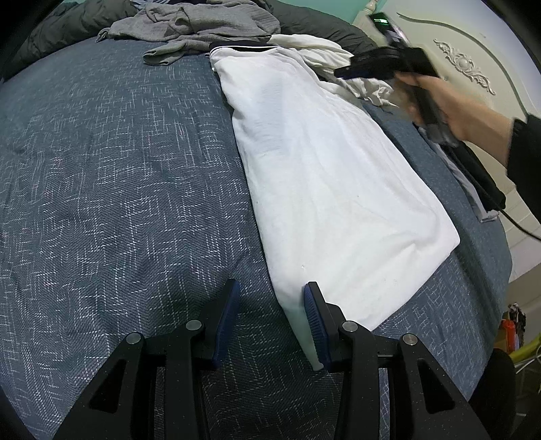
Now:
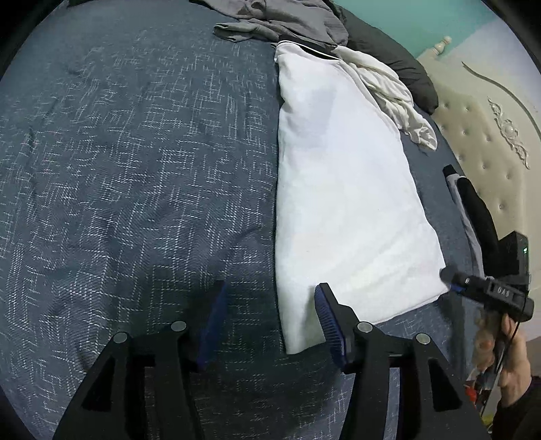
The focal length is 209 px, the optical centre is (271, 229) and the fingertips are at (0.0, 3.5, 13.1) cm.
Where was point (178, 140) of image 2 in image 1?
[136, 187]
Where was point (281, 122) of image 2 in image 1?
[236, 131]
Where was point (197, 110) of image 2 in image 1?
[147, 148]
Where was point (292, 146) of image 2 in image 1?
[255, 154]
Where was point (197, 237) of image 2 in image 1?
[188, 283]
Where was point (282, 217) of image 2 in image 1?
[267, 234]
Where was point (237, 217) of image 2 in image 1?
[220, 250]
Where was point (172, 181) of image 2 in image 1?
[144, 234]
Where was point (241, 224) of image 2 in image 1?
[226, 257]
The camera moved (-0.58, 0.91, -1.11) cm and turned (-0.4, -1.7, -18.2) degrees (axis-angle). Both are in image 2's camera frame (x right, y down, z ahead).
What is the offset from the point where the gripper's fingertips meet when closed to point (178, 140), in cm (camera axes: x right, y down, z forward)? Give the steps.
Same point in image 1: (136, 187)
Lens distortion: too large to triangulate
Estimated depth ≈ 12.5 cm
Right of the camera ≈ -6.4 cm
Down from the camera ≈ -6.2 cm
From the fingertips = (right, down, depth) - fingertips = (-6.4, -6.2, 12.5) - (0.0, 3.5, 13.1) = (-6.4, -9.7, -0.6) cm
Between the fingers? no
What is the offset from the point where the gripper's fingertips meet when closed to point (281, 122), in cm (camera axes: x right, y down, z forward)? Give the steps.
Same point in image 1: (236, 131)
Lens distortion: small
Corrected for the turn = (236, 131) rotated by (0.4, 1.7, 18.2) degrees = (275, 124)
Disparity in x = 275 - 281 = -6 px, too small to triangulate
Estimated depth ≈ 16.7 cm
Right of the camera ≈ 0.9 cm
Down from the camera ≈ -9.5 cm
From the fingertips = (right, down, depth) - fingertips = (0.9, -9.5, 16.7) - (0.0, 3.5, 13.1) = (0.9, -13.0, 3.6) cm
Between the fingers? no
